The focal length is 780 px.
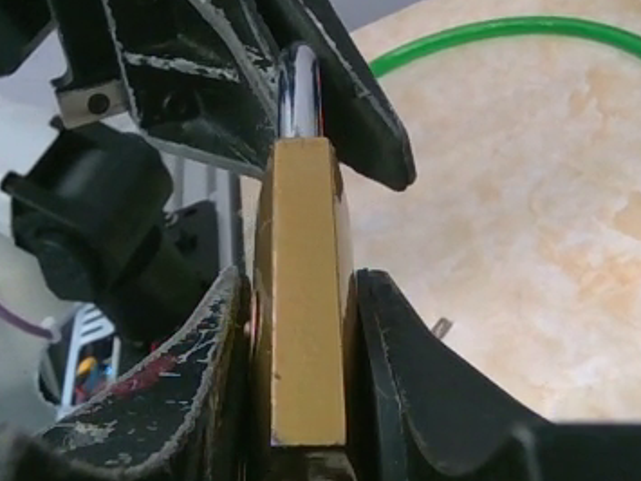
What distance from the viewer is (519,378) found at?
40.0 cm

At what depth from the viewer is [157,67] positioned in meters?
0.19

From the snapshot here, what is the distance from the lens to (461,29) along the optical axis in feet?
2.00

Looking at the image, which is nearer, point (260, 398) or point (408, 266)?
point (260, 398)

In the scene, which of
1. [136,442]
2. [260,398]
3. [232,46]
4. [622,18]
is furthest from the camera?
[622,18]

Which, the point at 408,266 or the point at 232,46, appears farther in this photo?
the point at 408,266

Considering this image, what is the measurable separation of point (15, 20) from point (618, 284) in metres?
0.32

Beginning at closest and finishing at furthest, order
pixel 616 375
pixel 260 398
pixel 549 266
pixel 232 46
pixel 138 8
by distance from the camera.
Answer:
pixel 260 398, pixel 232 46, pixel 138 8, pixel 616 375, pixel 549 266

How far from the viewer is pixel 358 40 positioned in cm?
67.6

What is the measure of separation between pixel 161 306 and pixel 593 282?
0.26 meters

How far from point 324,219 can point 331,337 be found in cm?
1.9

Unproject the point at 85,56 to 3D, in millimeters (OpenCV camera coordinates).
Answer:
(-61, -48, 202)

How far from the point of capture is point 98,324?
0.56 metres

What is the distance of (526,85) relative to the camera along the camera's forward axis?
542 mm

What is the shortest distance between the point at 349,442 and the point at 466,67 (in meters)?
0.53

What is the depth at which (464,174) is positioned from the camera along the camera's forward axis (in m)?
0.51

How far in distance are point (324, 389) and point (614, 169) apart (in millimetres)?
414

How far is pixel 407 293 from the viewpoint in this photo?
0.47 metres

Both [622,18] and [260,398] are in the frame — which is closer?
[260,398]

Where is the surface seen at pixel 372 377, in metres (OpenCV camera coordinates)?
(0.007, 0.018, 0.103)

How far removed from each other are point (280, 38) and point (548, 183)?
339 mm

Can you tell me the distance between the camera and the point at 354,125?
0.16 meters

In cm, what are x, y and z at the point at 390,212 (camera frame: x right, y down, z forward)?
(4.7, -1.9, 51.8)
